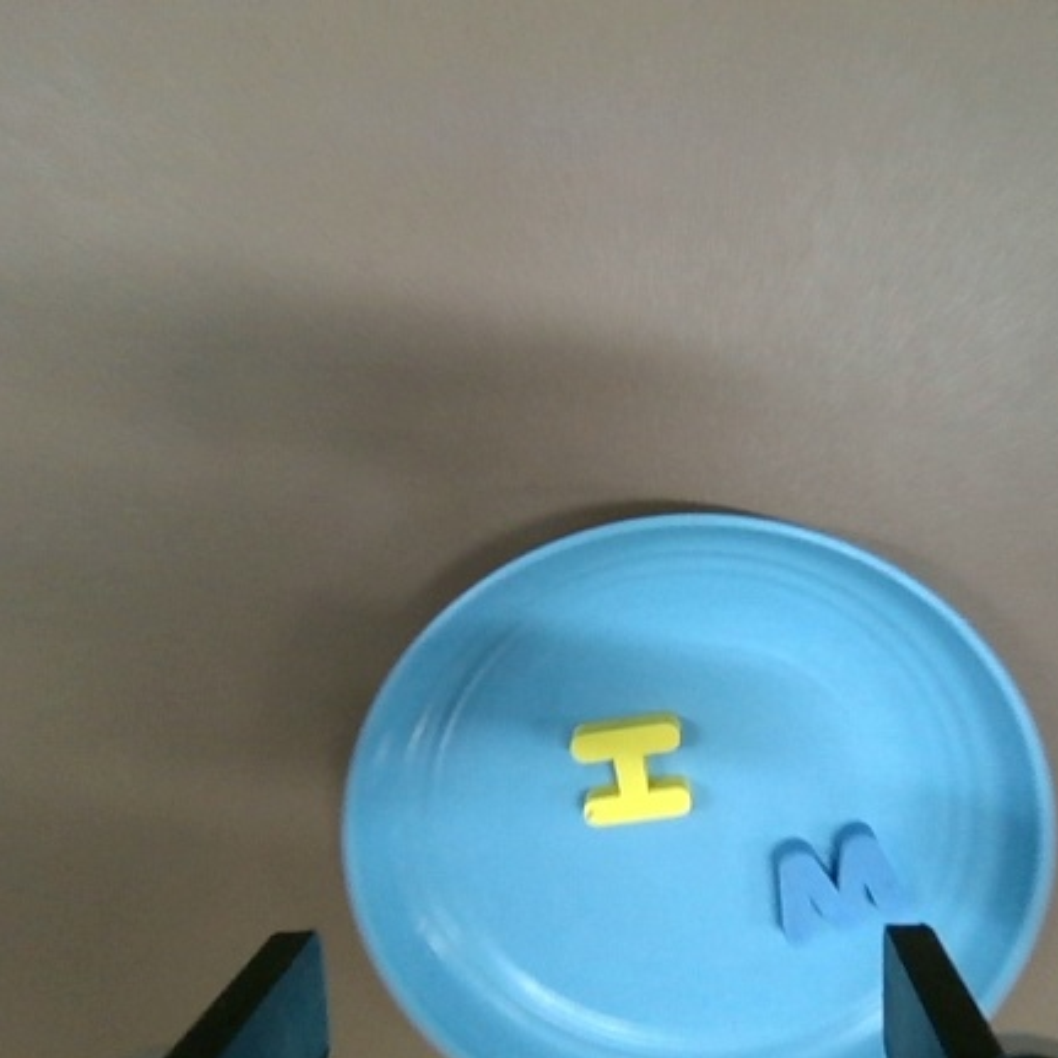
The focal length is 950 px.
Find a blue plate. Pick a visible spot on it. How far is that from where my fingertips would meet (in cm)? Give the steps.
Where the fingertips would meet: at (605, 938), depth ≈ 16.4 cm
Blue plate: at (494, 985), depth ≈ 29.1 cm
Ahead = object depth − fingertip depth = 29.1 − 16.4 = 12.7 cm
Right of the fingertips ≈ -4.3 cm
Down from the fingertips ≈ 6.1 cm
Total distance = √(ahead² + right² + down²) = √(12.7² + (-4.3)² + 6.1²) = 14.7 cm
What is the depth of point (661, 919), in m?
0.290
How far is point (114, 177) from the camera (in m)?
0.245
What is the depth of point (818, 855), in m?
0.285
